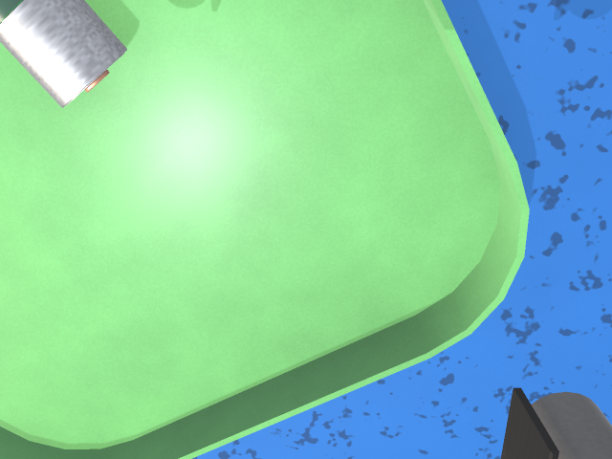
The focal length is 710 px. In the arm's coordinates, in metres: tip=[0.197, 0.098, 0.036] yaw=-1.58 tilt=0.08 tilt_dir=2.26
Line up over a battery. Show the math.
Battery: at (53, 41)
Where the gripper would land: (274, 154)
Gap right in the picture ≈ -0.060 m
Gap up in the picture ≈ 0.040 m
Picture right, in the arm's axes = (cos(yaw), sin(yaw)) = (cos(-1.58), sin(-1.58)) = (-0.009, -1.000)
Picture up, in the arm's axes = (-sin(yaw), cos(yaw)) = (1.000, -0.009)
Move = gap right · picture right + gap up · picture up = -0.060 · (-0.009, -1.000) + 0.040 · (1.000, -0.009) = (0.041, 0.060) m
Target = tip + move = (0.197, 0.098) + (0.041, 0.060) = (0.238, 0.158) m
Distance to move = √(0.041² + 0.060²) = 0.073 m
Lined up before moving (within 0.02 m)? 0.073 ≥ 0.02, so no
